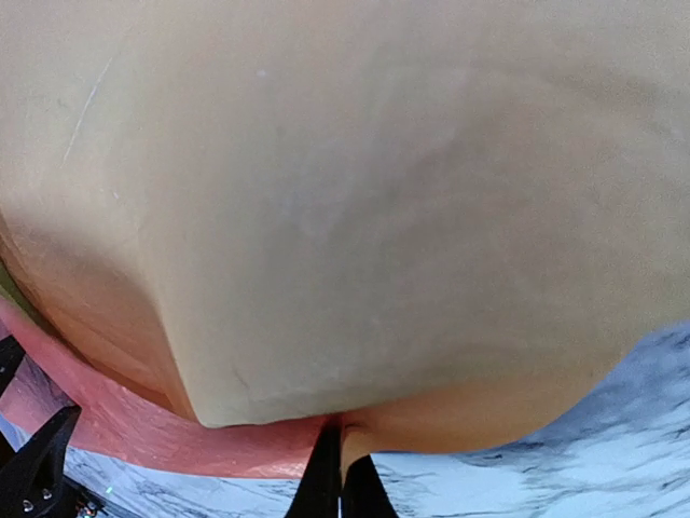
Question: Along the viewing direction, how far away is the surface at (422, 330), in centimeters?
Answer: 7.0 centimeters

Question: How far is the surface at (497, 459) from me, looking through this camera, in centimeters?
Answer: 8.0 centimeters

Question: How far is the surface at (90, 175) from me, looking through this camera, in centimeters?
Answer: 8.2 centimeters

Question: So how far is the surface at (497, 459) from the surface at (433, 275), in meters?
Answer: 0.056 meters

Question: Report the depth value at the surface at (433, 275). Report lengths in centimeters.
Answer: 6.4 centimeters

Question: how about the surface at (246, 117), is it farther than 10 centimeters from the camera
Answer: No

